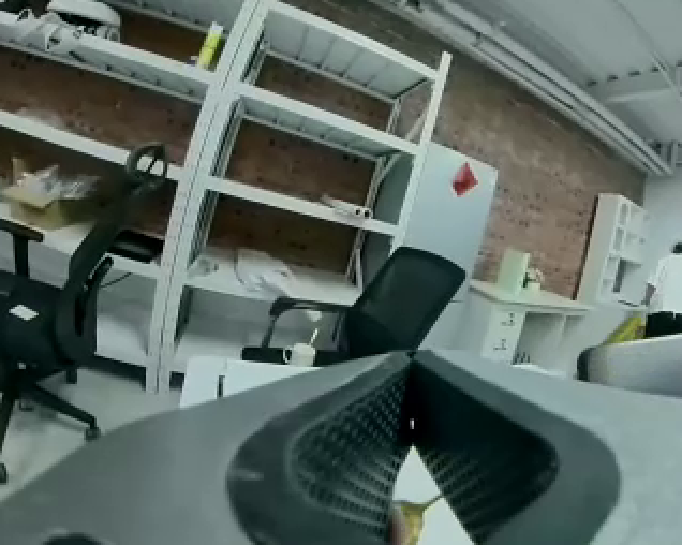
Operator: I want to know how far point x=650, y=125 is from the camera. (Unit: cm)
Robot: 244.8 centimeters.
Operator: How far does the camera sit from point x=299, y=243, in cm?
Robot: 214.6 centimeters.
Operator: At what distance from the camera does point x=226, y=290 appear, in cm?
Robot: 146.0 centimeters.
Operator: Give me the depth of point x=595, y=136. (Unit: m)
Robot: 2.679 meters.
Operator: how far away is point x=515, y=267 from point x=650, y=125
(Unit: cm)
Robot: 270.6 centimeters.
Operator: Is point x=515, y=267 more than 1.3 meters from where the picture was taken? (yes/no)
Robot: Yes.
